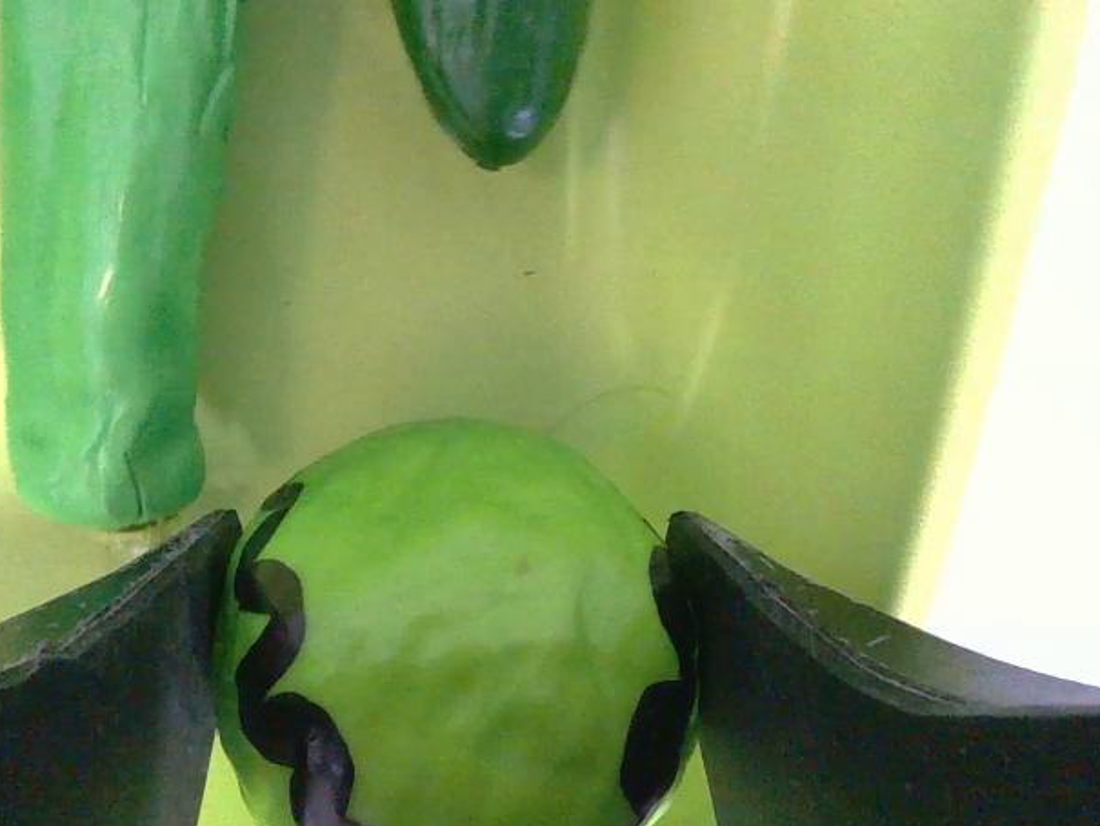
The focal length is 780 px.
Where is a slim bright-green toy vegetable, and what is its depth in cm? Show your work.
Pixel: (119, 64)
Edge pixels: (0, 263), (200, 264)
Size in pixels = sqrt((200 - 0)^2 + (264 - 263)^2) = 200 px
Physical size: about 2.9 cm
Distance from the camera = focal length * physical size / size in pixels = 780 * 2.9 / 200 = 11.3 cm
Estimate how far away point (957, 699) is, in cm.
6.5
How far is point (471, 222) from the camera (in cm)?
15.3
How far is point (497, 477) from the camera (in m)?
0.118
